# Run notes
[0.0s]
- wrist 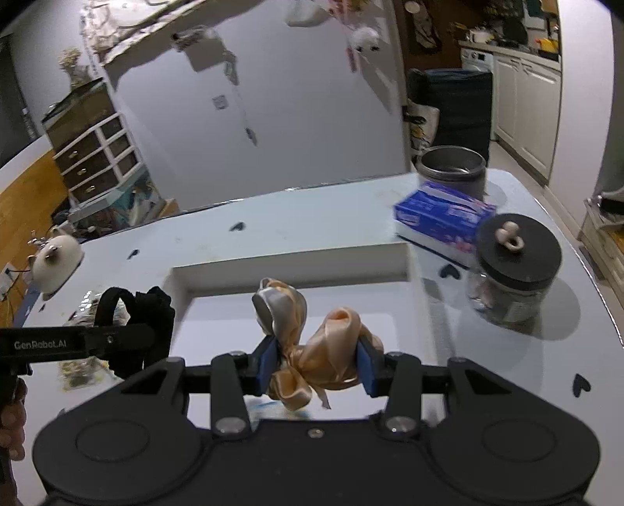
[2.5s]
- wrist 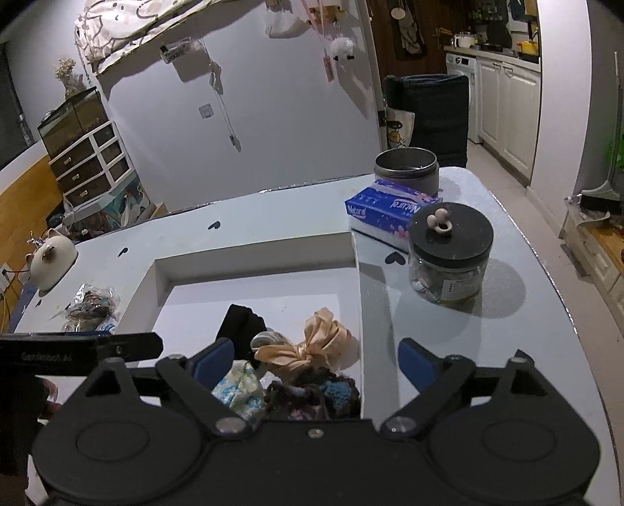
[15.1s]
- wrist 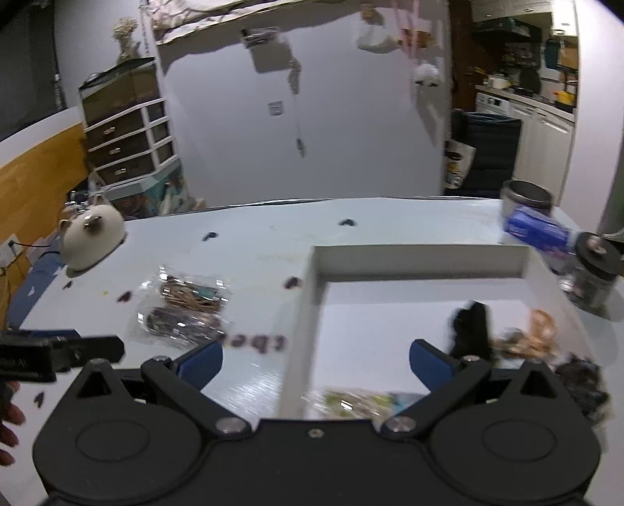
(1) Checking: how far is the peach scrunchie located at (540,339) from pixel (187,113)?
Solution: 133.4cm.
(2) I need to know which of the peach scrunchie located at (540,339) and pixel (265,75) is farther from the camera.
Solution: Pixel (265,75).
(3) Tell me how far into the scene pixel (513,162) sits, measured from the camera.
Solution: 108.7cm.
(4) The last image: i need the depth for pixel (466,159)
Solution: 109.6cm.
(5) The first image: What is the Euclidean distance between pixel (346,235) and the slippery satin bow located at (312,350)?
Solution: 31.0cm.
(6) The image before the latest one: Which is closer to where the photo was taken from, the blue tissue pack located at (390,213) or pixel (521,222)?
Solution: The blue tissue pack located at (390,213).
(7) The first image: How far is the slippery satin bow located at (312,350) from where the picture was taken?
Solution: 12.6cm.
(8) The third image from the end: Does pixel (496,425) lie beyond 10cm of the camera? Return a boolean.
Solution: False
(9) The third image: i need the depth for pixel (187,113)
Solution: 100.9cm.
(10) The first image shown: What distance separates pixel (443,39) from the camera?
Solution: 205.5cm.
